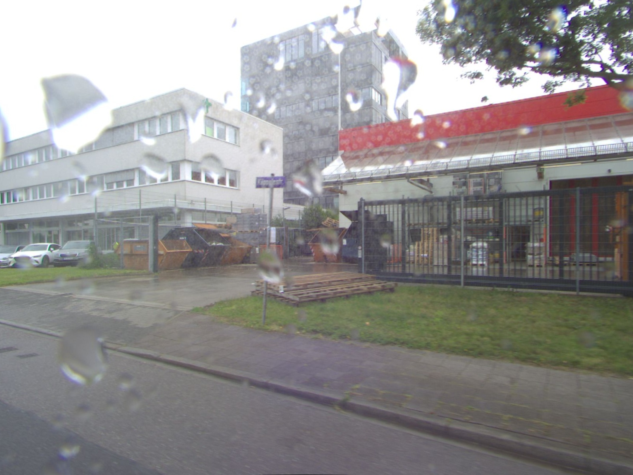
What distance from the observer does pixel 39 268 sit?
19.7 meters

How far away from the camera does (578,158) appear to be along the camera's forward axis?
670 inches

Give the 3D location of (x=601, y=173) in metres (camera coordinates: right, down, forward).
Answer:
(14.75, -3.14, 20.69)

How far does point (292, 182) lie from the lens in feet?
235

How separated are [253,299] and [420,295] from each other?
13.3 feet

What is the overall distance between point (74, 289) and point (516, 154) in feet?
74.4

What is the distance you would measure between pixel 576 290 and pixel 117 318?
10.4 meters

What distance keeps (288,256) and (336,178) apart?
9.54 meters

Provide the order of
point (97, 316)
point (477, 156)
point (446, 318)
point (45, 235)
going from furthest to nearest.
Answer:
point (45, 235)
point (477, 156)
point (97, 316)
point (446, 318)

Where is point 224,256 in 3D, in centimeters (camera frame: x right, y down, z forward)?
(-525, 105, 2190)

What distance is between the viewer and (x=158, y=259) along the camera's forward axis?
17.5 m

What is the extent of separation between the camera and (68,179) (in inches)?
1445

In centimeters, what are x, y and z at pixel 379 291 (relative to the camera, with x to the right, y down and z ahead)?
(160, 133, 990)

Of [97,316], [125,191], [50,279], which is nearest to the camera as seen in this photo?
[97,316]

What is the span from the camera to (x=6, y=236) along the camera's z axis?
43.4 m

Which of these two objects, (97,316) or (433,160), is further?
(433,160)

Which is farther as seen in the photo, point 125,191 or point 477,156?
point 125,191

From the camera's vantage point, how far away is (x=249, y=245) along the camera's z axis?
23.7 metres

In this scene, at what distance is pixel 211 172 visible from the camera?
35898mm

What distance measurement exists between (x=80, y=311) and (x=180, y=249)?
33.3ft

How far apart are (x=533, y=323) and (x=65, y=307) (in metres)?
10.4

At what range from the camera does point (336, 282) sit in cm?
1057

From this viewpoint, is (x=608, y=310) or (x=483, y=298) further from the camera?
(x=483, y=298)
